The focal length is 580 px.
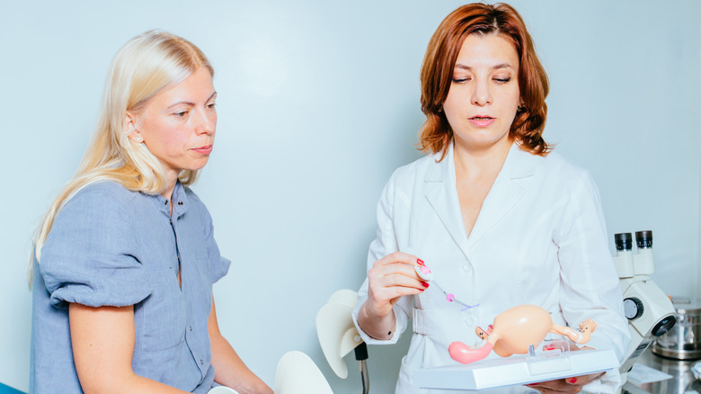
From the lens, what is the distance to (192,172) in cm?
146

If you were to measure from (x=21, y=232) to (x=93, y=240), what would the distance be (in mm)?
746

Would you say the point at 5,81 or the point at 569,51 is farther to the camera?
the point at 569,51

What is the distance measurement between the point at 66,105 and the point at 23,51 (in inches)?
6.9

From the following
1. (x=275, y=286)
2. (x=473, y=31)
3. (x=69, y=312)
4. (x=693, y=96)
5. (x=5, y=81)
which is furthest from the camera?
(x=693, y=96)

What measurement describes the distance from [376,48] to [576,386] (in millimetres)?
1173

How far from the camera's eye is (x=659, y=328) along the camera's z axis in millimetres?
1674

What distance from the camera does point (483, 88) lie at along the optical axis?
1245 millimetres

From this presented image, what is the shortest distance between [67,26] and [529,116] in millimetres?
1275

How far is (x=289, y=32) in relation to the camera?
1805 mm

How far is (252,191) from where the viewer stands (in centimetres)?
182

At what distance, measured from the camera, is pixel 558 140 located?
2094 mm

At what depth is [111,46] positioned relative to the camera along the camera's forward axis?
165 centimetres

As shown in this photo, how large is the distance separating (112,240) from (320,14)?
1061 millimetres

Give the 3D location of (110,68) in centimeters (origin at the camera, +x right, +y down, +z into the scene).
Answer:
(-50, -27, 121)

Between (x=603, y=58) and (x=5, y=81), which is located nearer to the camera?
(x=5, y=81)

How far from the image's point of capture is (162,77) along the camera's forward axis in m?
1.17

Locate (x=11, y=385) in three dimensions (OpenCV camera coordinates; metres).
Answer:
(-0.97, 0.54, 1.64)

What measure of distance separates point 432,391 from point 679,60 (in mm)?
1700

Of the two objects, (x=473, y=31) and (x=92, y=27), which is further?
(x=92, y=27)

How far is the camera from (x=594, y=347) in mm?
1103

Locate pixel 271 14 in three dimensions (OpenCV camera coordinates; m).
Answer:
(-0.24, -0.56, 1.79)

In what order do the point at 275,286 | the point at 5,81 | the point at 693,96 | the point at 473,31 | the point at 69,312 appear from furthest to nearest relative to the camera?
the point at 693,96, the point at 275,286, the point at 5,81, the point at 473,31, the point at 69,312
